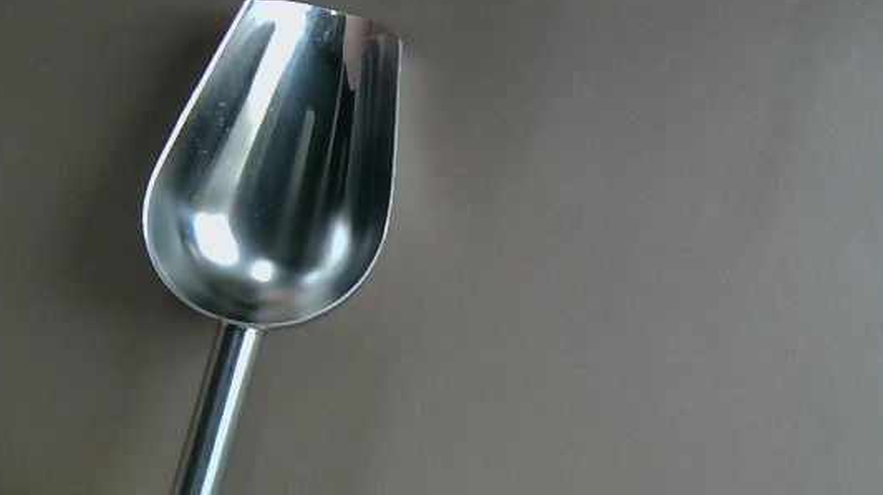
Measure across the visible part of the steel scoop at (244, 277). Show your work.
True size ≈ 7.5 cm
Opposite edges: (142, 226), (318, 314)
Apparent size = √((318 − 142)² + (314 − 226)²) = 197 px
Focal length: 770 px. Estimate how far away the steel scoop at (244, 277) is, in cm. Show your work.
Depth = focal length × true size / apparent size = 770 × 7.5 / 197 = 29.3 cm
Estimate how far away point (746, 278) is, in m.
0.348
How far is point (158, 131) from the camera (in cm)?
34.4
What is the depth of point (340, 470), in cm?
34.9
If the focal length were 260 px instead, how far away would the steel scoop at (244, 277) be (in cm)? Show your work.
Depth = focal length × true size / apparent size = 260 × 7.5 / 197 = 9.9 cm
